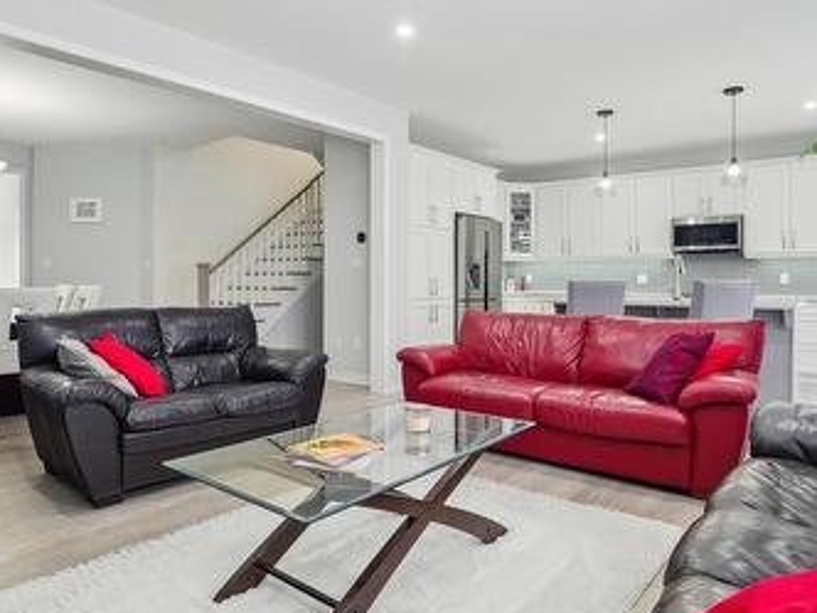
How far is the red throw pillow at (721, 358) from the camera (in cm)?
332.4
